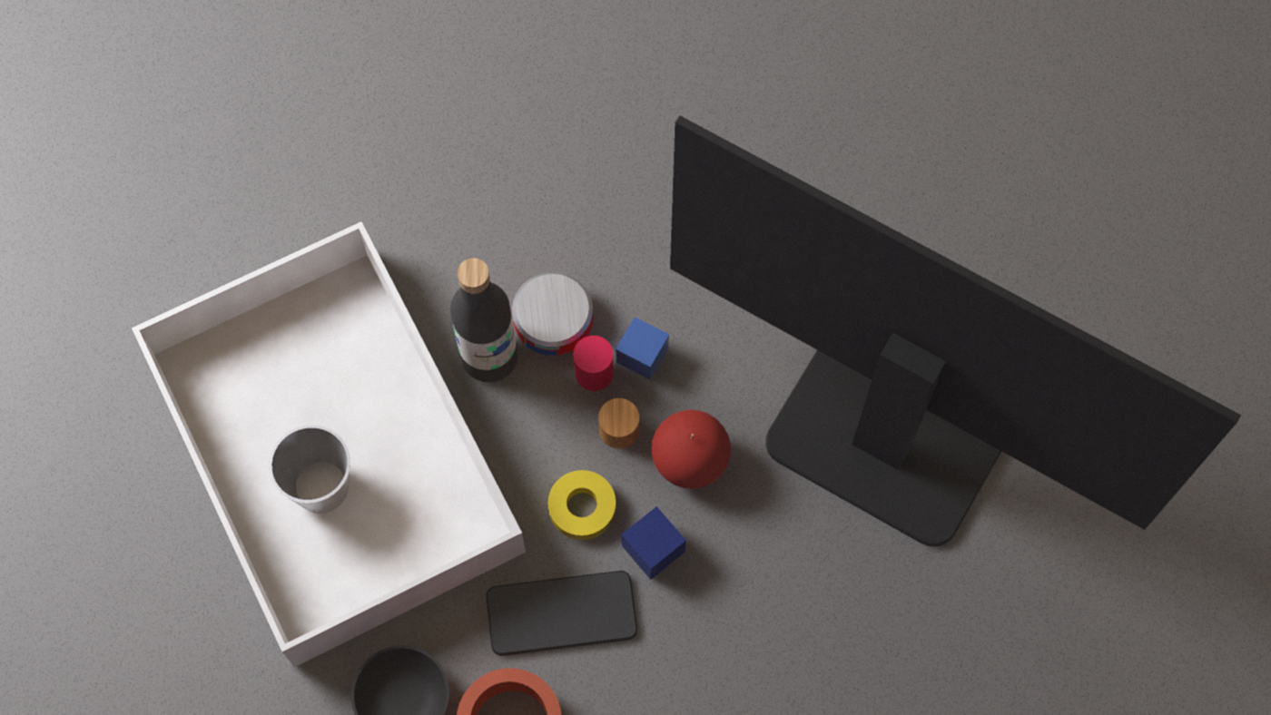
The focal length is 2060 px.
**Let me know the depth of the cup at (311, 467). Roughly is fine. Don't use digits.**
Two hundred fourteen centimetres.

**Range to the bottle at (483, 324)? Roughly is fine. Don't use digits.**
Two hundred four centimetres.

**Depth of point (689, 190) from the viewer? Roughly is fine. Don't use digits.**
One hundred eighty-eight centimetres.

**How much distance separates the camera from point (1055, 497)? Roughly is fine. Don't use digits.**
Two hundred thirteen centimetres.

**How distant is the cup at (311, 467) from the can at (552, 313)? Roughly is fine. Don't use digits.**
Thirty centimetres.

